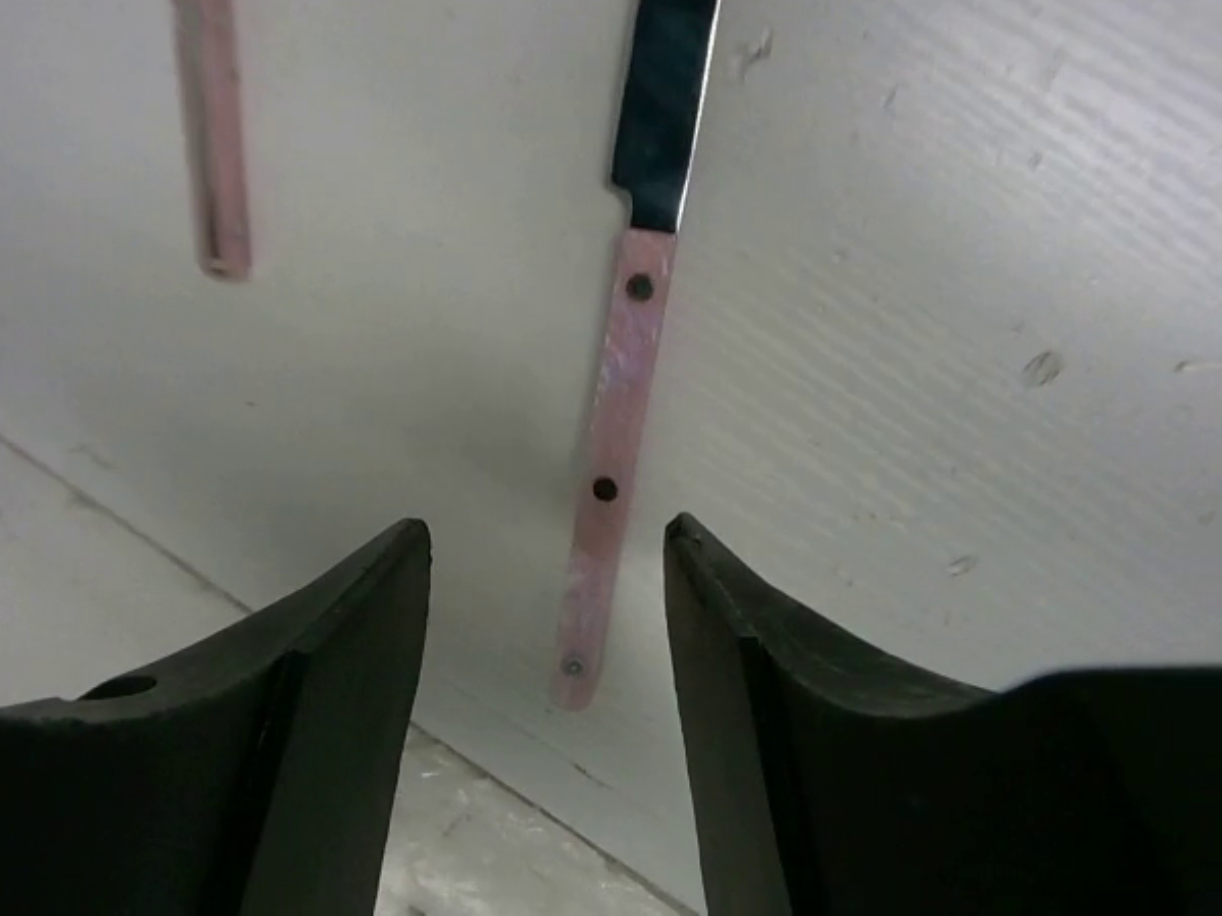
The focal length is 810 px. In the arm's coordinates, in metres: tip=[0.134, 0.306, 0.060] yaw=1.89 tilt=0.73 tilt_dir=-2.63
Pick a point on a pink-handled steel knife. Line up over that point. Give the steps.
Pink-handled steel knife: pixel (613, 427)
Going straight down, the gripper lands at: (579, 489)
Error right in the image ≈ 0.008 m
Error up in the image ≈ 0.014 m
Image right, in the arm's axes = (cos(yaw), sin(yaw)) = (cos(1.89), sin(1.89)) = (-0.314, 0.949)
Image up, in the arm's axes = (-sin(yaw), cos(yaw)) = (-0.949, -0.314)
Move = error right × image right + error up × image up = 0.008 × (-0.314, 0.949) + 0.014 × (-0.949, -0.314) = (-0.016, 0.003) m
Goal = tip + move = (0.134, 0.306) + (-0.016, 0.003) = (0.118, 0.309) m
Length of the move = √((-0.016)² + 0.003²) = 0.016 m
Already lined up (within 0.02 m)? 0.016 < 0.02, so yes
